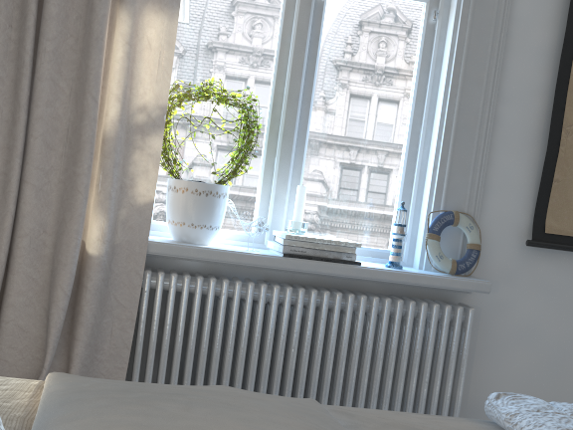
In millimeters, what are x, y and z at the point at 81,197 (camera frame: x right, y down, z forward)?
(-629, -53, 2681)

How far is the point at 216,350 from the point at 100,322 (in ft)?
1.33

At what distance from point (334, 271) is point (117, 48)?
3.29ft

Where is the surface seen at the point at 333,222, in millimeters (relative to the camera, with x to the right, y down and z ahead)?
(173, 28, 3259)

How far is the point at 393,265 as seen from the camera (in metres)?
3.06

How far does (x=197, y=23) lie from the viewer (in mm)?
3143

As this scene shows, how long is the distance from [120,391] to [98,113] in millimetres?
1492

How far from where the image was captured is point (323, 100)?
3233 millimetres

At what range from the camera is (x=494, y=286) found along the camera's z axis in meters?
3.24

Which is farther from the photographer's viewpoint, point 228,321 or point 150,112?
point 228,321

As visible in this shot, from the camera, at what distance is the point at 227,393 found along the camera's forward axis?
158cm

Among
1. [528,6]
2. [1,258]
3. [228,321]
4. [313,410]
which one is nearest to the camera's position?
[313,410]

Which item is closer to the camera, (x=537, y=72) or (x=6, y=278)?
(x=6, y=278)

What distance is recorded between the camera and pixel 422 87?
3267mm

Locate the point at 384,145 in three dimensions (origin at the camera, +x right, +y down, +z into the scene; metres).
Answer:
(0.36, -0.25, 3.28)

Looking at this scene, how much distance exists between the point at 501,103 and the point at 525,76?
0.43 ft

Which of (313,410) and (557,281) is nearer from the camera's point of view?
(313,410)

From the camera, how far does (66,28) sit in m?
2.72

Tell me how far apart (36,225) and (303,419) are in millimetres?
1529

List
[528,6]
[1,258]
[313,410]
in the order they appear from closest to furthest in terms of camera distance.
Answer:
[313,410] → [1,258] → [528,6]

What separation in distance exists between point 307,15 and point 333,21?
0.12 metres

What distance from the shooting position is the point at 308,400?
1.75 metres

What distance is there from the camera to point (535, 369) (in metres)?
3.28
